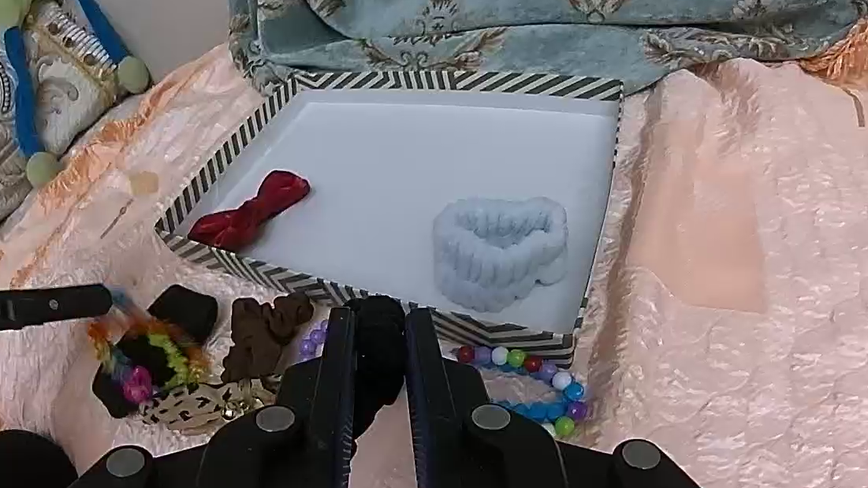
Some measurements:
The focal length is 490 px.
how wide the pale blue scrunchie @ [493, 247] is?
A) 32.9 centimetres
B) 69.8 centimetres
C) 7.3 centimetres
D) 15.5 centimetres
C) 7.3 centimetres
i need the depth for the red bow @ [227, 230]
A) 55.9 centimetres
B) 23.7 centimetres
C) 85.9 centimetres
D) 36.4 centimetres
D) 36.4 centimetres
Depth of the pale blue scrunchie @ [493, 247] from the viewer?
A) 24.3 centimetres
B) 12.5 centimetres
A) 24.3 centimetres
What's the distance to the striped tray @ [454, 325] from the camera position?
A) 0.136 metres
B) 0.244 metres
B) 0.244 metres
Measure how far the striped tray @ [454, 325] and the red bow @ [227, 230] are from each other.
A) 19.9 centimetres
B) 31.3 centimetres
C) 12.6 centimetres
A) 19.9 centimetres
